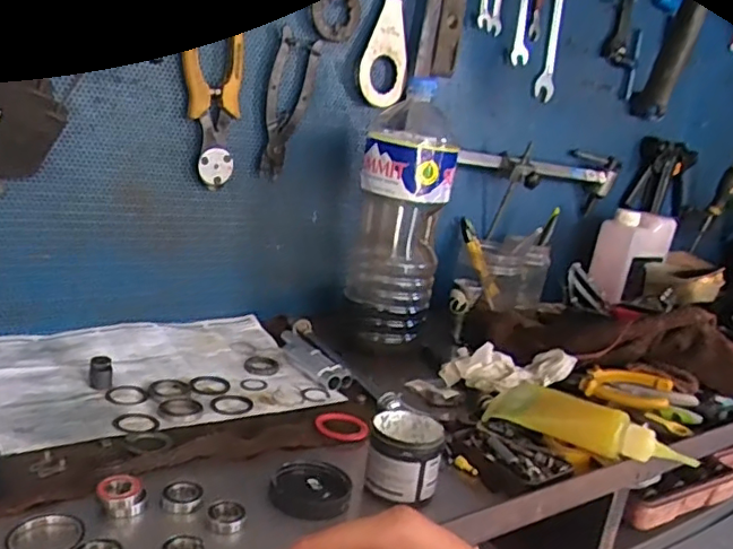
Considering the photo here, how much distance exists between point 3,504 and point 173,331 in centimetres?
31.2

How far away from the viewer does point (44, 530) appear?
1.241 ft

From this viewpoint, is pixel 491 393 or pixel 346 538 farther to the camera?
pixel 491 393

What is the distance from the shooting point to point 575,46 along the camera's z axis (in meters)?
0.94

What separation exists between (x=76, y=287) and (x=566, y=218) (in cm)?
74.5

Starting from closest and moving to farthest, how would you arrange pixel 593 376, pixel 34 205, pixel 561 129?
pixel 34 205
pixel 593 376
pixel 561 129

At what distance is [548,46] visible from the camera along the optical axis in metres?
0.92

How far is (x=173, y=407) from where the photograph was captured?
540 millimetres

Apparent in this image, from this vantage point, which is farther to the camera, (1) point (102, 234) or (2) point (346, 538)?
(1) point (102, 234)

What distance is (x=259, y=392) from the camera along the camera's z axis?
0.59 m

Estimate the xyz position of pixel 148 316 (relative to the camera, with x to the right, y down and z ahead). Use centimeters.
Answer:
(-23.4, 4.6, 70.1)

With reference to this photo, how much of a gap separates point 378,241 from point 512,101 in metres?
0.33

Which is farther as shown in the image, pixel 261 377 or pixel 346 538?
pixel 261 377

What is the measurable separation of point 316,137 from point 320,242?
0.13 meters

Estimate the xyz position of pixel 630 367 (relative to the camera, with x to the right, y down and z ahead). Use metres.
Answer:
(0.276, 0.098, 0.681)

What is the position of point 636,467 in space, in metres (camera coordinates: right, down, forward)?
(0.224, 0.160, 0.541)

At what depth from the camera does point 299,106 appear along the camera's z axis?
723 millimetres

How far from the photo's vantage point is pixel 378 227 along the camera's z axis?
2.343ft

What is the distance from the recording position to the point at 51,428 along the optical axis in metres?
0.48

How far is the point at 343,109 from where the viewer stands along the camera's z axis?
772mm

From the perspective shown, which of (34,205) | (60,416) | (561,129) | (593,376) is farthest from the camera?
(561,129)

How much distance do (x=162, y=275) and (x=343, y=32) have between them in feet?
1.10

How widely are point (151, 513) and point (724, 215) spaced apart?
3.969 feet
